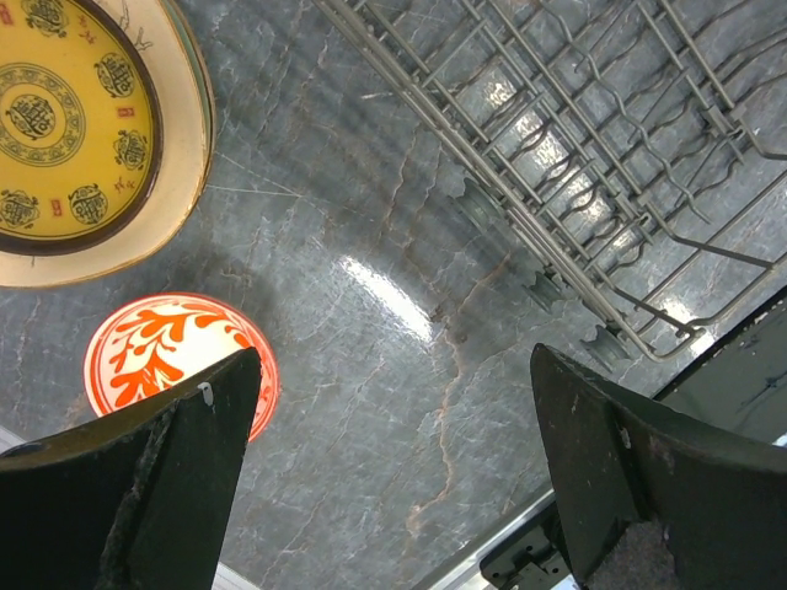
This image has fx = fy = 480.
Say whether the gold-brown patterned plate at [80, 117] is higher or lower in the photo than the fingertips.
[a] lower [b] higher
b
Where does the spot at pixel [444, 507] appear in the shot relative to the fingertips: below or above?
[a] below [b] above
a
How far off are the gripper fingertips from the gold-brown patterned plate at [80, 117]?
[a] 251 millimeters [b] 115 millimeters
a
